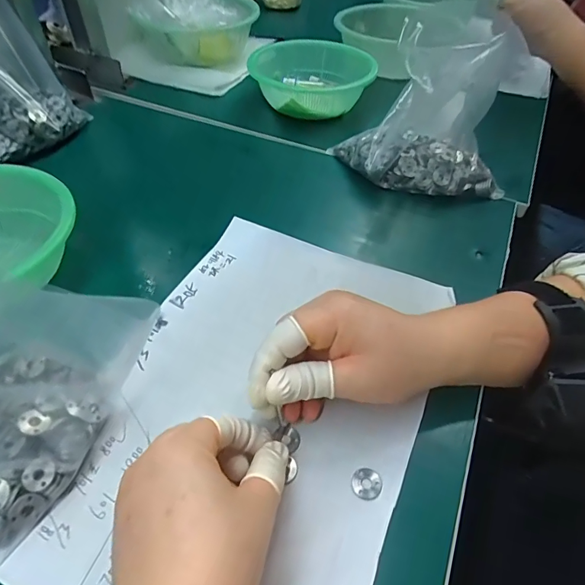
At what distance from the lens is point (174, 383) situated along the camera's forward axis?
28.8 cm

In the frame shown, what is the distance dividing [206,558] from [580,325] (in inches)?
9.72

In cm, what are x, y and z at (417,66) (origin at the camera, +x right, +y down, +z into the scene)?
(10.8, -19.5, 36.3)

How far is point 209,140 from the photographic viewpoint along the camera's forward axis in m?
0.51

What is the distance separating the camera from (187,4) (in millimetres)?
655

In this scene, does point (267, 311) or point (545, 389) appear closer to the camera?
point (545, 389)

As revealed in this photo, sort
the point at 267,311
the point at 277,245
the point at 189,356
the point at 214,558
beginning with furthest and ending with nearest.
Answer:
1. the point at 277,245
2. the point at 267,311
3. the point at 189,356
4. the point at 214,558

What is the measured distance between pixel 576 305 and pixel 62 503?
0.33 meters

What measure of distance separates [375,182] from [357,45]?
0.26m

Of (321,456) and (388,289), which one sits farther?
(388,289)

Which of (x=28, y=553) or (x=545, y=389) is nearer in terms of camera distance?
(x=28, y=553)

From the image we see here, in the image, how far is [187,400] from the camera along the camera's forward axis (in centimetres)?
28.1

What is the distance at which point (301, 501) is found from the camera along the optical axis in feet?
0.78

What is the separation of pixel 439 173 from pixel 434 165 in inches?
0.59

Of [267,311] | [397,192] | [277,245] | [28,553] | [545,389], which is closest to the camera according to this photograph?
[28,553]

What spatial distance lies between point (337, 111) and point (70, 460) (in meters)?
0.48

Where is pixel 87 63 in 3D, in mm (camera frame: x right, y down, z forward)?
(-285, -320, 587)

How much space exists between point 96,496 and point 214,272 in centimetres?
18.5

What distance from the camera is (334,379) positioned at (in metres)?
0.24

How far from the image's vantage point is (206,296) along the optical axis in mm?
342

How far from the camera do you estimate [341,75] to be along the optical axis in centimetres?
59.9

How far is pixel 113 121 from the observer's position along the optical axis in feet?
1.74

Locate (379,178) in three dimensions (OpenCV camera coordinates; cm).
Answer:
(8.8, -11.6, 42.9)
